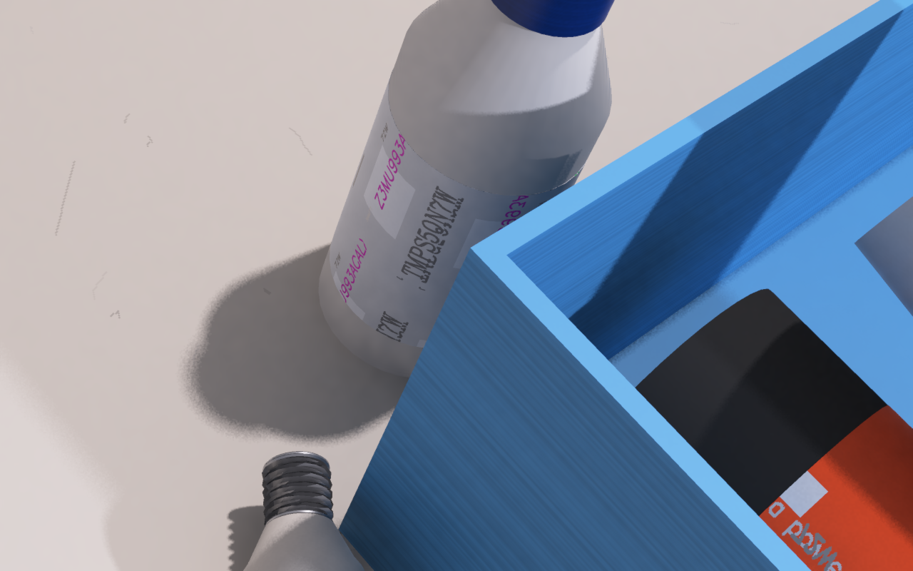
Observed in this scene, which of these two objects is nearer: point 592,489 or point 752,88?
point 592,489

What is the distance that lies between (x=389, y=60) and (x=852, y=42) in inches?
6.64

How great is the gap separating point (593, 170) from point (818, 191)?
0.068 metres

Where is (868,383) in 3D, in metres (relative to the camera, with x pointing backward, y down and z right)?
(-0.489, 0.029, 0.121)

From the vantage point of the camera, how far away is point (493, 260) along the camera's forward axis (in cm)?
32.4

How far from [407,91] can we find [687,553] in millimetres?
128

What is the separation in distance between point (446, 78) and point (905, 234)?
0.106 meters

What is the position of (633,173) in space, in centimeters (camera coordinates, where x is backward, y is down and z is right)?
(-34.8, -2.4, 3.7)

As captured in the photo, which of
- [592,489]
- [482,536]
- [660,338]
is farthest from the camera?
[660,338]

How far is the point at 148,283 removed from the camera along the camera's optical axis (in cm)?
44.4

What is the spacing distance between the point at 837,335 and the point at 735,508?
0.203 metres

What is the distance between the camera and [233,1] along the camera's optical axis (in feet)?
1.683

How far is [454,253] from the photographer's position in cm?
40.5

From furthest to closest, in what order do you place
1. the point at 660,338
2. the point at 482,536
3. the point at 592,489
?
1. the point at 660,338
2. the point at 482,536
3. the point at 592,489

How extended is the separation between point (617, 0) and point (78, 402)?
9.58 inches

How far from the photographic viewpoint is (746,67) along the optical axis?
1.839ft

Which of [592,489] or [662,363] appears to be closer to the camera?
[592,489]

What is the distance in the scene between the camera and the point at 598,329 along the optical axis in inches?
16.96

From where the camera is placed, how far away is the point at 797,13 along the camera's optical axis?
58.4 cm

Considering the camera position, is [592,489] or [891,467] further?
[891,467]

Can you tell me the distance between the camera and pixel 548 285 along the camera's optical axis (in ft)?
1.194

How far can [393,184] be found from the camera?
40.0 cm

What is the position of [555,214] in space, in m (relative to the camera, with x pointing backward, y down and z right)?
(-0.335, -0.014, 0.020)
